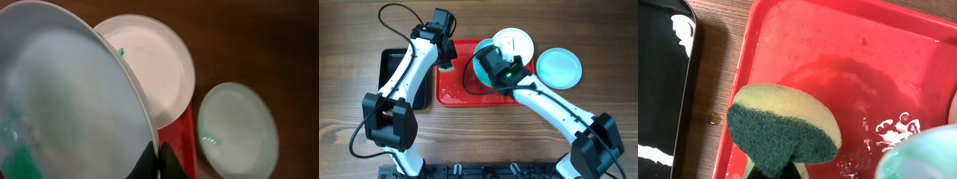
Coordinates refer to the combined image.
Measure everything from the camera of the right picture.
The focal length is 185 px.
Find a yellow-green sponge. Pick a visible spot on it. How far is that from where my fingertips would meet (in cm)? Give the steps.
Where the fingertips would meet: at (774, 167), depth: about 9.5 cm
Yellow-green sponge: at (784, 130), depth: about 6.9 cm
Ahead = object depth - fingertip depth = 6.9 - 9.5 = -2.6 cm
Right of the fingertips: about 0.4 cm
Down from the fingertips: about -2.3 cm
Straight-line distance = sqrt(ahead^2 + right^2 + down^2) = sqrt((-2.6)^2 + 0.4^2 + (-2.3)^2) = 3.5 cm
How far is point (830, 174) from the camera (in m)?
0.226
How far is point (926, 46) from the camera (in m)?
0.201
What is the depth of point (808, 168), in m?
0.224
